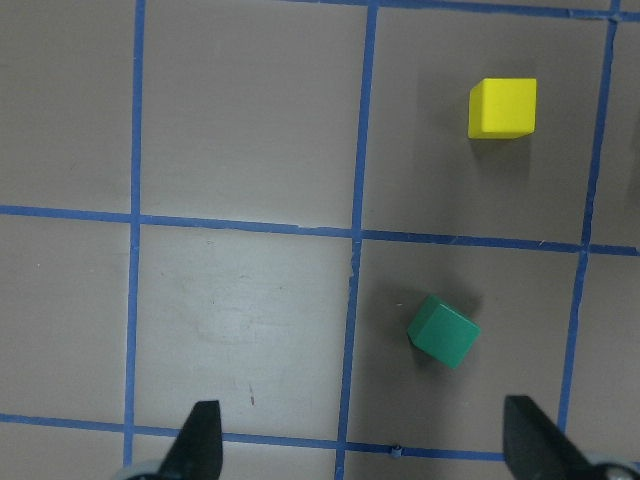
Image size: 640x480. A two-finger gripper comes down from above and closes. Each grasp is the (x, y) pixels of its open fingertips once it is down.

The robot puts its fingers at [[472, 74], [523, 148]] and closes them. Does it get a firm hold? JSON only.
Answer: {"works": true}

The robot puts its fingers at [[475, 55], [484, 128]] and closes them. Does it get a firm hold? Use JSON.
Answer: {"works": false, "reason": "finger_hits_object"}

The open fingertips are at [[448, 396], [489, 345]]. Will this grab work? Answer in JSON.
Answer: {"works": false, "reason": "misses"}

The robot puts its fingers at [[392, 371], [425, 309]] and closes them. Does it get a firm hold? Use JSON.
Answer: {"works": false, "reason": "finger_hits_object"}

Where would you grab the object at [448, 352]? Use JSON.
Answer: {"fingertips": [[422, 355], [465, 304]]}

